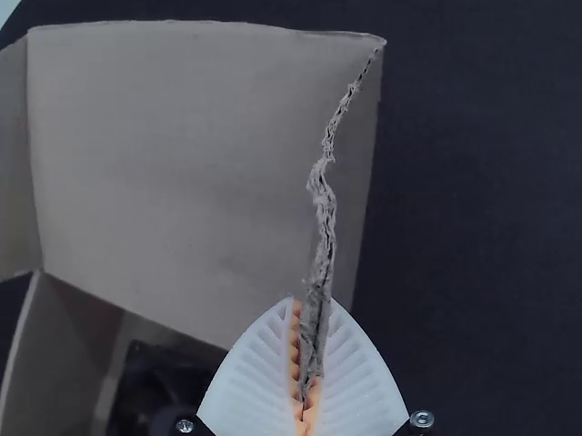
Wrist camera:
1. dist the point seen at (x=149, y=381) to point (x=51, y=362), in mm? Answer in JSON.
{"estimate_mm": 61}
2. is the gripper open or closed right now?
closed, or nearly so
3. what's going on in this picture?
a gripper with pale, ribbed fingers is at the rough edge of a cardboard box flap, with a dark surface around the box.
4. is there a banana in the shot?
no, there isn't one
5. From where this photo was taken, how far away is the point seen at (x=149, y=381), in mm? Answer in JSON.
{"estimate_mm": 269}
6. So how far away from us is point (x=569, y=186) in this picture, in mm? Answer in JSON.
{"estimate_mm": 278}
